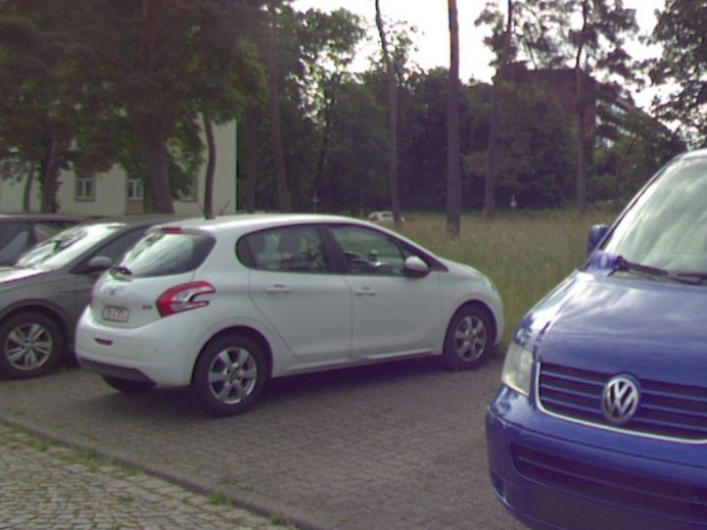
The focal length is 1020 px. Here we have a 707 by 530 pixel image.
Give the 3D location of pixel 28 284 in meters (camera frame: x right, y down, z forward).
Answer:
(-2.94, 0.15, 10.07)

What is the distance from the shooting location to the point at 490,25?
64847 millimetres

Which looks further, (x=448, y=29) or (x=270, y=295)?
(x=448, y=29)

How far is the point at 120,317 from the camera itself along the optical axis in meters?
8.23

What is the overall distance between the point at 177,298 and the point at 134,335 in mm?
399

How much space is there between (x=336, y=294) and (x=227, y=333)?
0.97m

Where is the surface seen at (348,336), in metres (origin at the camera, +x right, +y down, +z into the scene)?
(-0.01, 0.57, 8.64)

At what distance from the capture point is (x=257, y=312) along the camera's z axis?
8068 mm

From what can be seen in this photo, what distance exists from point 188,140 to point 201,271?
3355 cm

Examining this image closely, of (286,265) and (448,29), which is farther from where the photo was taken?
(448,29)

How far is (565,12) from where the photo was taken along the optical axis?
216ft

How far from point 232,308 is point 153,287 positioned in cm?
60

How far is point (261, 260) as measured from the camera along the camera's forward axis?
8262 mm

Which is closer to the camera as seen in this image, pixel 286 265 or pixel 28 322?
pixel 286 265

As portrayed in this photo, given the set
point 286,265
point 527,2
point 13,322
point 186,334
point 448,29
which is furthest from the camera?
point 527,2

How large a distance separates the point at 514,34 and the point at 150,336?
58528 millimetres

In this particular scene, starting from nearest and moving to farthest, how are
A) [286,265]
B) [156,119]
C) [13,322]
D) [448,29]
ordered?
[286,265] < [13,322] < [156,119] < [448,29]

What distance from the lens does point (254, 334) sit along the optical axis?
829 centimetres

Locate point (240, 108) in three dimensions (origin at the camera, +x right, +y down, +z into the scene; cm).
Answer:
(-426, -595, 4056)

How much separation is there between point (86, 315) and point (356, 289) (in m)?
2.14

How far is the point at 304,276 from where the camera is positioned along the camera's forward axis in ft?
27.6

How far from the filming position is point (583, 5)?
60.0 m

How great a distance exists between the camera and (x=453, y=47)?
3535 centimetres
